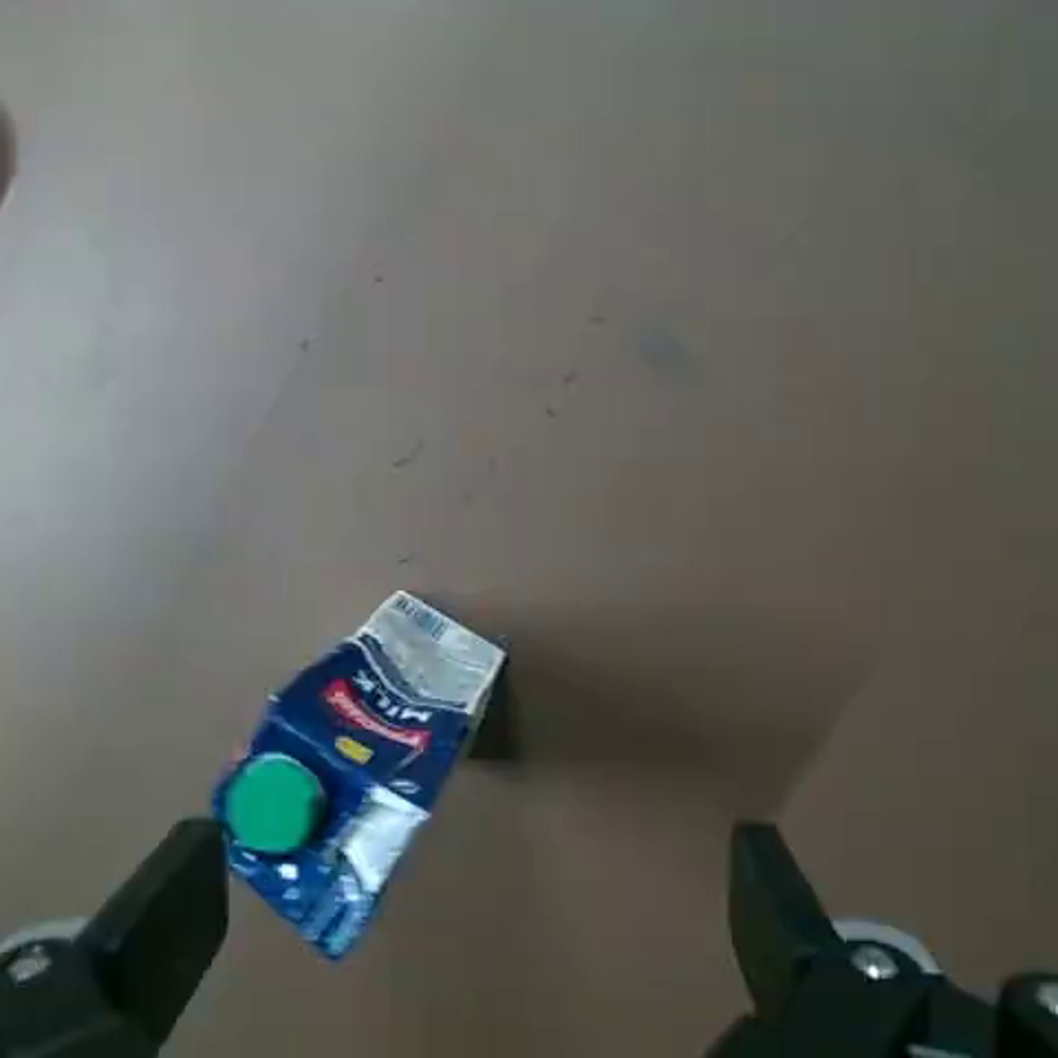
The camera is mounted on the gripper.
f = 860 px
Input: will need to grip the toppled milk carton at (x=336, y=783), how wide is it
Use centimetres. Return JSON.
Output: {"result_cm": 6.8}
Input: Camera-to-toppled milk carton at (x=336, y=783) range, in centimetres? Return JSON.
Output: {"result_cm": 29.8}
